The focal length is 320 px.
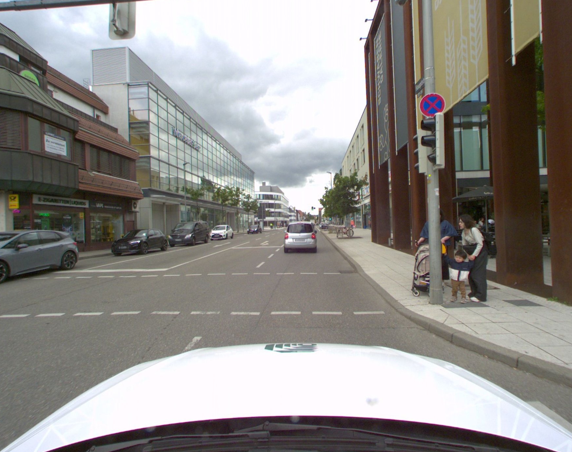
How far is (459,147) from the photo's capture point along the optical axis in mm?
21587

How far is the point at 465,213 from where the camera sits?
5647 mm

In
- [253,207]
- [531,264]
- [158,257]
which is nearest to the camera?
[531,264]

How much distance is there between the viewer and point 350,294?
6603 mm

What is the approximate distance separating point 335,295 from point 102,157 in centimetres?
2212

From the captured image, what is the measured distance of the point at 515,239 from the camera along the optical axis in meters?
6.67

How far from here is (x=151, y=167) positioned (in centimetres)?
3376

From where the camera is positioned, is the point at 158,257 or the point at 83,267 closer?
the point at 83,267

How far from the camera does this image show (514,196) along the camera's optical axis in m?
6.67

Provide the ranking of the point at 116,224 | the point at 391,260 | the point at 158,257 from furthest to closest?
the point at 116,224
the point at 158,257
the point at 391,260

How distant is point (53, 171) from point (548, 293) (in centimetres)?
1998

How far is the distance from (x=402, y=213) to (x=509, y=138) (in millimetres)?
8492

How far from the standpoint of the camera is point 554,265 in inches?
210

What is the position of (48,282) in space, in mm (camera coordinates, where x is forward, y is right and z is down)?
(9038, -6744, 1584)

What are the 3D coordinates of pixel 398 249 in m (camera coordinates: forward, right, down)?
(14.48, 5.11, 1.06)

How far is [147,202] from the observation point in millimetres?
33545

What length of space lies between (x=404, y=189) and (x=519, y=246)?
28.4 feet

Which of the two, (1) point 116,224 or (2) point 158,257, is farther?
(1) point 116,224

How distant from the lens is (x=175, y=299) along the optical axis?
21.2ft

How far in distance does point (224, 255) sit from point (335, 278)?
26.4ft

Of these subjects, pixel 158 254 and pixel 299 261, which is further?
pixel 158 254

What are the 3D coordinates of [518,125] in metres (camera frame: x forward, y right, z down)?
(6.66, 4.88, -2.08)

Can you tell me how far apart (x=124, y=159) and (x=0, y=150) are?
11584 mm
